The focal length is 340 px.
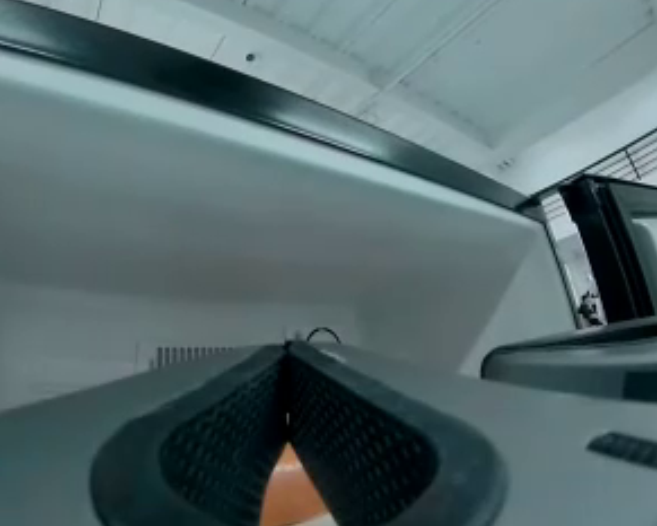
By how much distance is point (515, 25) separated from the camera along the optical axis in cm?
182.4

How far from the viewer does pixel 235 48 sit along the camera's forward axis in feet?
5.554

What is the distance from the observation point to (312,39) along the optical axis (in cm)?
170.3

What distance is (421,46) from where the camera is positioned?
192.4cm

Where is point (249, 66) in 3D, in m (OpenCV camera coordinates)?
(-0.482, -1.230, 1.858)

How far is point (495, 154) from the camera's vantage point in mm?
3248

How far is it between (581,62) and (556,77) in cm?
25.2

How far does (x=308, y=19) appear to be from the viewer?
62.52 inches

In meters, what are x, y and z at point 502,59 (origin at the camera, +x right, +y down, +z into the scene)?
(1.352, -1.430, 2.136)

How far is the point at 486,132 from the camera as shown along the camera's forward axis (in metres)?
3.106

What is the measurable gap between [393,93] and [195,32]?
53.67 inches

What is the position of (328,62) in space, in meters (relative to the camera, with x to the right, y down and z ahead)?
(0.026, -1.156, 1.748)

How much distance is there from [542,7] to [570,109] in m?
1.566

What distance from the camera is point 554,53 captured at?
211.1cm

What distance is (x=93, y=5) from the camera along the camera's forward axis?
1168mm
